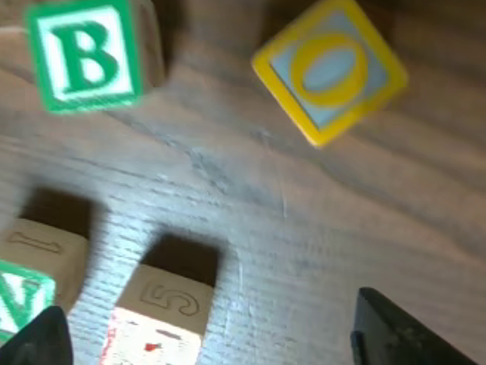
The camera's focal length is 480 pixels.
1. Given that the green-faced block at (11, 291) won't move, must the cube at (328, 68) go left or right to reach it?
left
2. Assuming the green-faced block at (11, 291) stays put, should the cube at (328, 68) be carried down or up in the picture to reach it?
down
